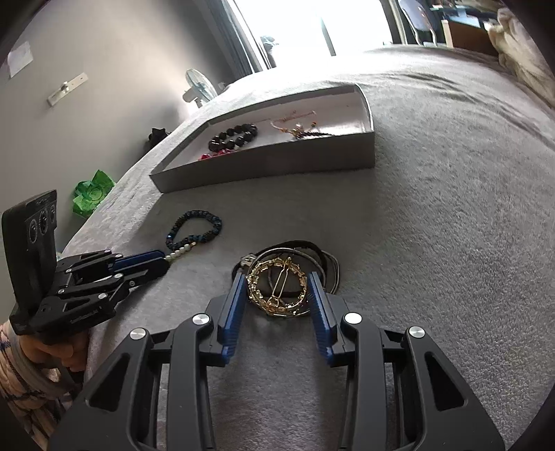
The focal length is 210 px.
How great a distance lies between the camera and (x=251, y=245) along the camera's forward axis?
0.517 ft

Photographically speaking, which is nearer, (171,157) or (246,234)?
(246,234)

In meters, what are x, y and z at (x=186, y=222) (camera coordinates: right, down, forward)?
(-0.093, -0.005, 0.211)

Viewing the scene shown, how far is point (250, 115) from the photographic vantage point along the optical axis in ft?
1.135

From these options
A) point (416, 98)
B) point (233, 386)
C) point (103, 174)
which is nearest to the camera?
point (233, 386)

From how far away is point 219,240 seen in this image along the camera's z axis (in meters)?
0.173

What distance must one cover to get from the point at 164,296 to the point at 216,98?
2.972ft

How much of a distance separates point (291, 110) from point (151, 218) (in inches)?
10.83

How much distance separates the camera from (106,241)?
0.260 meters

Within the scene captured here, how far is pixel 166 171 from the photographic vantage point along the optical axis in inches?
9.56

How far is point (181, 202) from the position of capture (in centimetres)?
24.3

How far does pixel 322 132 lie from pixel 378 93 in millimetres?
169

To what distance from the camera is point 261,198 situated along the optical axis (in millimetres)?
191

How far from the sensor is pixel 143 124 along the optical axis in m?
1.309

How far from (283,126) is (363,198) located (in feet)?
0.670

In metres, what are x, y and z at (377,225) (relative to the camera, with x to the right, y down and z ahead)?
(0.068, -0.001, 0.130)

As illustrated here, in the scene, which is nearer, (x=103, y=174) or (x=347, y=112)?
(x=347, y=112)
